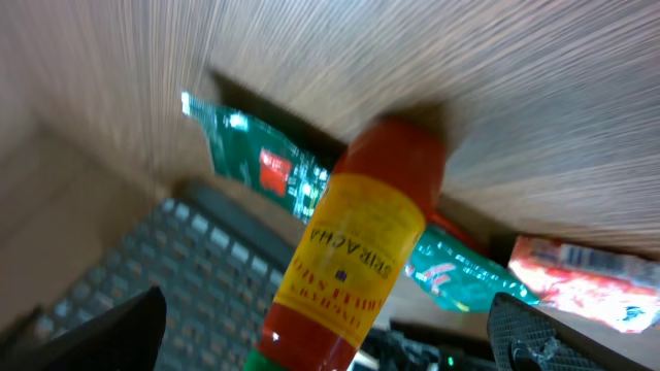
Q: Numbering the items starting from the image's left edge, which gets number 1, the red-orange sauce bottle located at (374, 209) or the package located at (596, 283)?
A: the red-orange sauce bottle
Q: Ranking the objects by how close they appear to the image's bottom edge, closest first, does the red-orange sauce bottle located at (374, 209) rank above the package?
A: no
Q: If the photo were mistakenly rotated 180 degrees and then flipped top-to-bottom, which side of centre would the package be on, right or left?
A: left
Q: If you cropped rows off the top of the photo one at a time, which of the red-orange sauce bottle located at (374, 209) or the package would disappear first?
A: the red-orange sauce bottle
